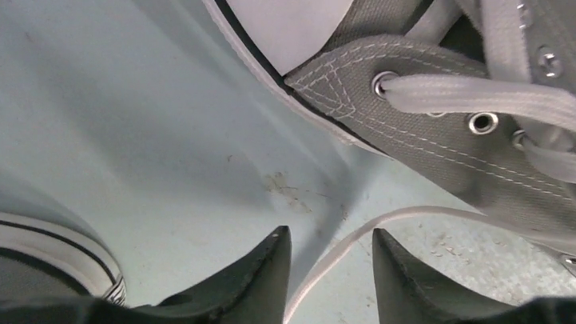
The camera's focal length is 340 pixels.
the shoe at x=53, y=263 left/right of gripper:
Left.
